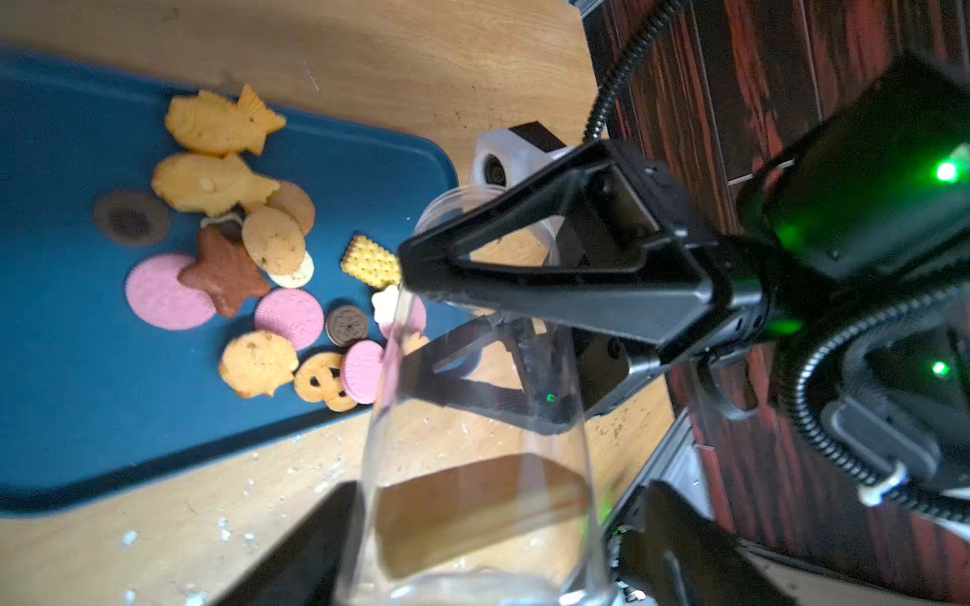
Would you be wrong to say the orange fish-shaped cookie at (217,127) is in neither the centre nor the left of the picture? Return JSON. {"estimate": "yes"}
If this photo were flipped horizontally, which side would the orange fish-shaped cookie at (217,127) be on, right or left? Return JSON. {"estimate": "right"}
